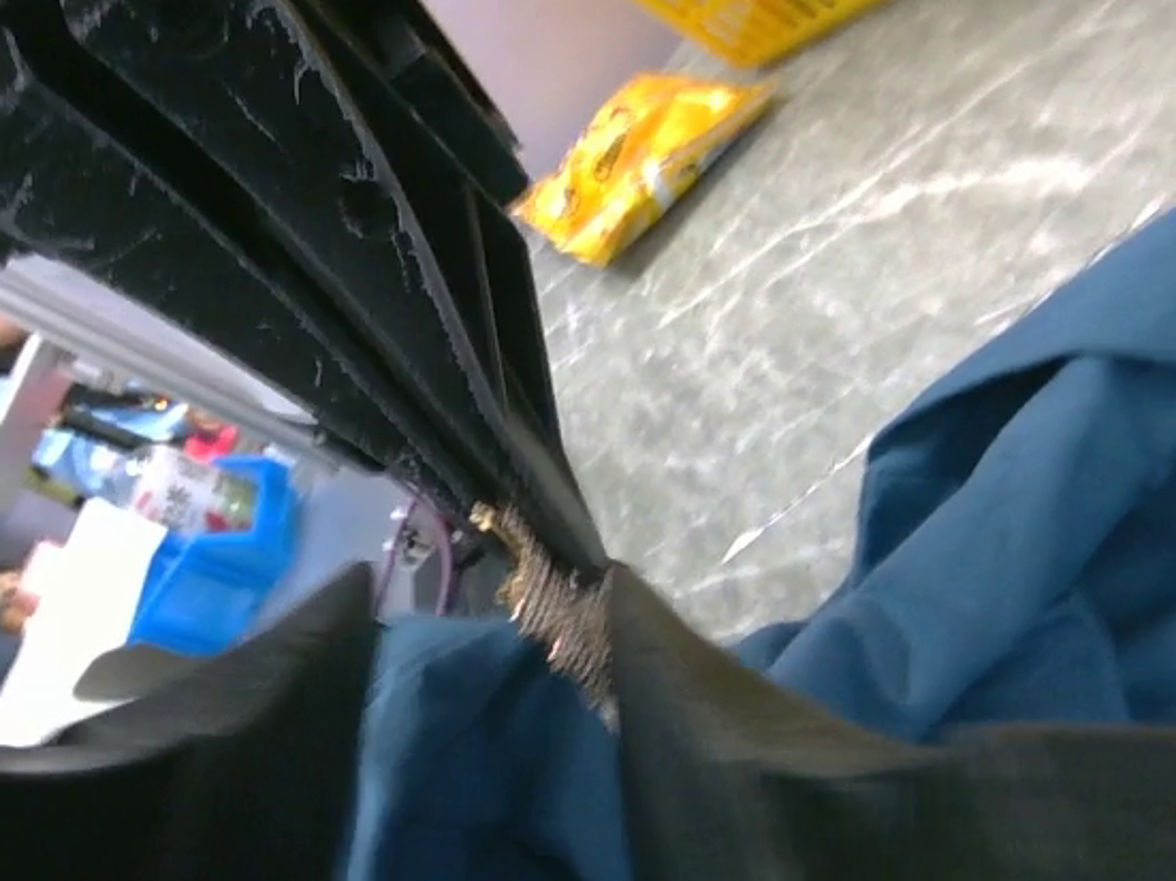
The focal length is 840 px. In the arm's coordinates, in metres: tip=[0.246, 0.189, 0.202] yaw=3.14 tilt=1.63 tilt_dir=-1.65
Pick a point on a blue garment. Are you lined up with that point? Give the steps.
Blue garment: at (1010, 591)
Spot straight below the gripper: (1050, 853)
Gap right in the image ~ 0.042 m (as if seen from straight overhead; perspective puts the point's pixel left of the landing spot)
Gap up in the image ~ 0.033 m
Image right, in the arm's axes = (cos(yaw), sin(yaw)) = (cos(3.14), sin(3.14)) = (-1.000, 0.002)
Image up, in the arm's axes = (-sin(yaw), cos(yaw)) = (-0.002, -1.000)
Move = gap right * image right + gap up * image up = 0.042 * (-1.000, 0.002) + 0.033 * (-0.002, -1.000) = (-0.042, -0.033) m
Goal = tip + move = (0.246, 0.189) + (-0.042, -0.033) = (0.204, 0.156) m
Length of the move = sqrt((-0.042)**2 + (-0.033)**2) = 0.053 m
Lined up (within 0.02 m)? 0.053 >= 0.02, so no
